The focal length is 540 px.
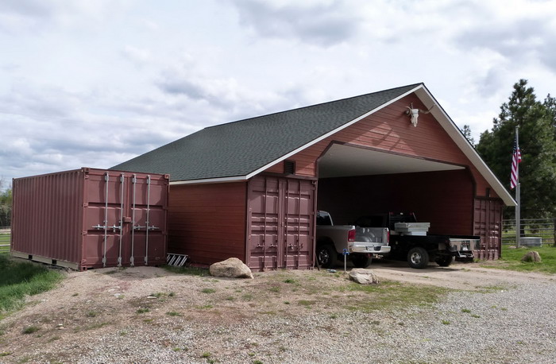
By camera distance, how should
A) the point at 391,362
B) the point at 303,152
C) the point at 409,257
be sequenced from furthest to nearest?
the point at 409,257 > the point at 303,152 > the point at 391,362

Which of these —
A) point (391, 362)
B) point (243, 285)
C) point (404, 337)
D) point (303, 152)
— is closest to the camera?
point (391, 362)

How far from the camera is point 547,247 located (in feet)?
87.2

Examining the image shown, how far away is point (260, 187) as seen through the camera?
14445mm

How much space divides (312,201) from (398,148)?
13.3 ft

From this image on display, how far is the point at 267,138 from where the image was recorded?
1750 cm

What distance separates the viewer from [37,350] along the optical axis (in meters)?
7.07

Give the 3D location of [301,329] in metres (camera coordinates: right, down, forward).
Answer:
(0.36, 2.28, 8.29)

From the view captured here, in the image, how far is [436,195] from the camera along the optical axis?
2247 centimetres

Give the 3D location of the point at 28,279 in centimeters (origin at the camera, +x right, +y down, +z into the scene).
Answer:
(-637, 248, 1364)

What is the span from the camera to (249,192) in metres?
14.1

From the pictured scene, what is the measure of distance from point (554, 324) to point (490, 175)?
1300 centimetres

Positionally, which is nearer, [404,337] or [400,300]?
[404,337]

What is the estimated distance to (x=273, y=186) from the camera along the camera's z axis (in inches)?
580

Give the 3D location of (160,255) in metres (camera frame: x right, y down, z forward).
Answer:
(-3.33, 2.09, 15.20)

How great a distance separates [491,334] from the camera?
329 inches

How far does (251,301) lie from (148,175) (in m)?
6.10

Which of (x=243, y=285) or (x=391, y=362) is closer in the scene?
(x=391, y=362)

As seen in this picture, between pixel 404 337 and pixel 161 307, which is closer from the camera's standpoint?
pixel 404 337

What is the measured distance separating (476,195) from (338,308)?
1331 centimetres

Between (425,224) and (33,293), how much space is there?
1296 centimetres

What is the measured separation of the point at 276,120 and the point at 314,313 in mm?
12015

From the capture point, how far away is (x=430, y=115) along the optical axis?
19000 mm
